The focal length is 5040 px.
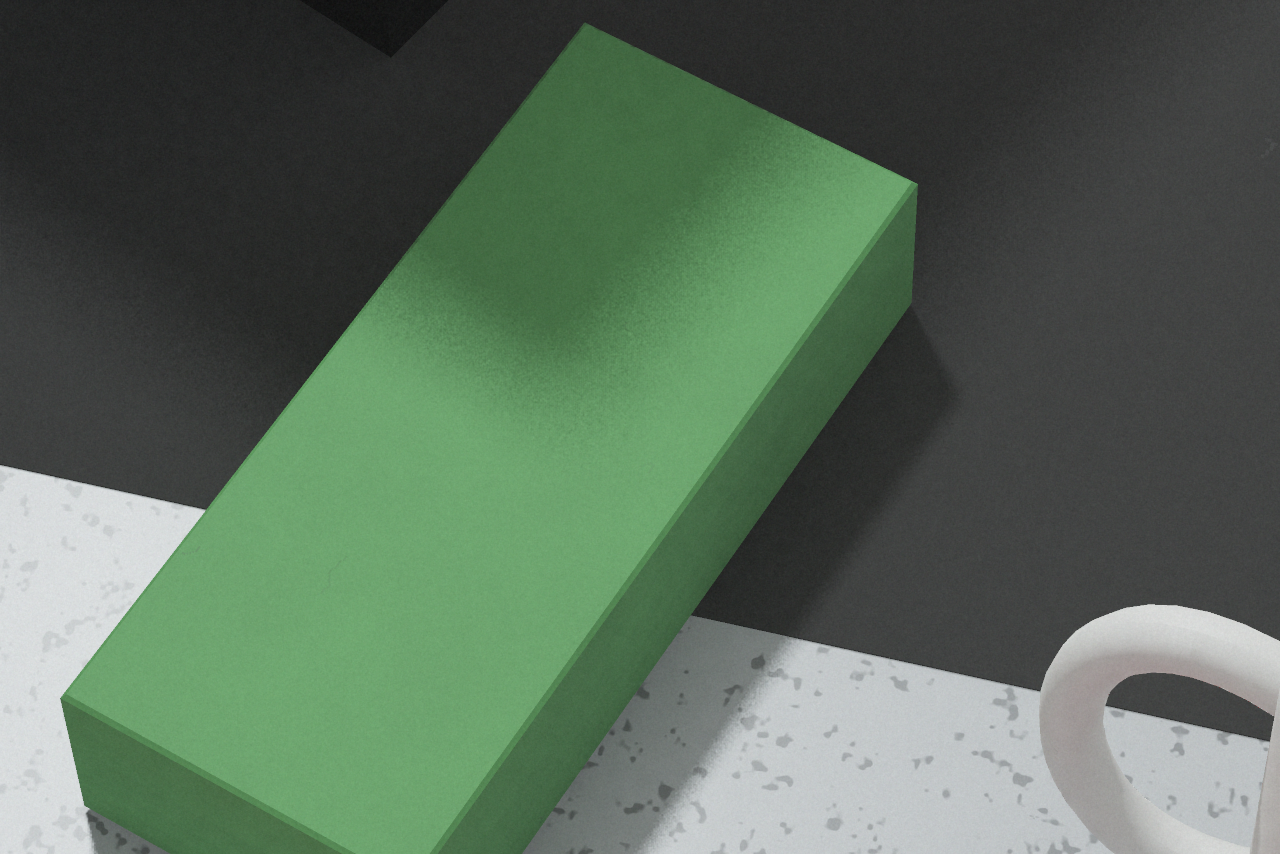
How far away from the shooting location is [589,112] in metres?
0.855

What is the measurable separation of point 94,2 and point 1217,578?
232mm

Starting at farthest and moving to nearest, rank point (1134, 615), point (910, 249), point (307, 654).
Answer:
point (910, 249), point (307, 654), point (1134, 615)

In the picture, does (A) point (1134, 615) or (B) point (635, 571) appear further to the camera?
(B) point (635, 571)

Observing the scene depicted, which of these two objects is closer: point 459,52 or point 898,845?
point 898,845

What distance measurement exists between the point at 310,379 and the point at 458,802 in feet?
0.273

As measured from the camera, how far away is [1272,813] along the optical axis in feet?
2.381

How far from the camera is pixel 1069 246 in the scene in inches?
34.80

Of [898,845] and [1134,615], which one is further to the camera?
[898,845]

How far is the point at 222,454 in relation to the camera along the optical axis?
0.863 meters

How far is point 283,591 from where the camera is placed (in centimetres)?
80.5

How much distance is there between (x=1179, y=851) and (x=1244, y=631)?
6.5cm

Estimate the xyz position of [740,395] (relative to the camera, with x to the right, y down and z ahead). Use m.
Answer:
(0.016, -0.005, 0.824)

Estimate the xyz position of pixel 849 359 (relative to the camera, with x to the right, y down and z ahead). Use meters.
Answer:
(0.036, -0.012, 0.858)

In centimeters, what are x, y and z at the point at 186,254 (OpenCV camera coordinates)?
(-8.0, -3.0, 88.6)

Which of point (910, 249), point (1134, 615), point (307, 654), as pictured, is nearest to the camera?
point (1134, 615)

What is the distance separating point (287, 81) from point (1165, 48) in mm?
158

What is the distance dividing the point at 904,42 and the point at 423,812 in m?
0.198

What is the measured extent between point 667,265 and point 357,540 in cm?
7.3

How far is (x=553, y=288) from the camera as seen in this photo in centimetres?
83.6

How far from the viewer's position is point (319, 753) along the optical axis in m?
0.789

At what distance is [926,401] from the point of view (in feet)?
2.844

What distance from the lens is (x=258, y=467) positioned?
0.818 metres
